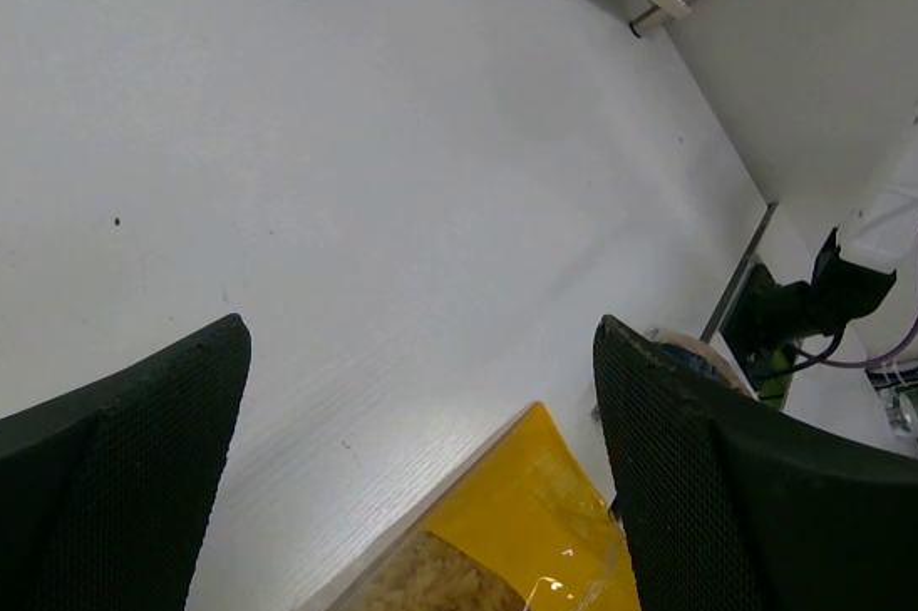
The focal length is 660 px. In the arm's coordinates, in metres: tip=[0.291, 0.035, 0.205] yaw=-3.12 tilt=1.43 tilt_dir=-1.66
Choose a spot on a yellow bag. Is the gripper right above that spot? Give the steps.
Yellow bag: at (528, 566)
Going straight down, the gripper lands at: (144, 463)
Error right in the picture ≈ 0.184 m
Error up in the picture ≈ -0.034 m
Picture right, in the arm's axes = (cos(yaw), sin(yaw)) = (cos(-3.12), sin(-3.12)) = (-1.000, -0.022)
Picture up, in the arm's axes = (-sin(yaw), cos(yaw)) = (0.022, -1.000)
Move = error right × picture right + error up × picture up = 0.184 × (-1.000, -0.022) + (-0.034) × (0.022, -1.000) = (-0.185, 0.030) m
Target = tip + move = (0.291, 0.035) + (-0.185, 0.030) = (0.106, 0.065) m
Length of the move = √((-0.185)² + 0.030²) = 0.187 m
Lined up (within 0.02 m)? 0.187 ≥ 0.02, so no
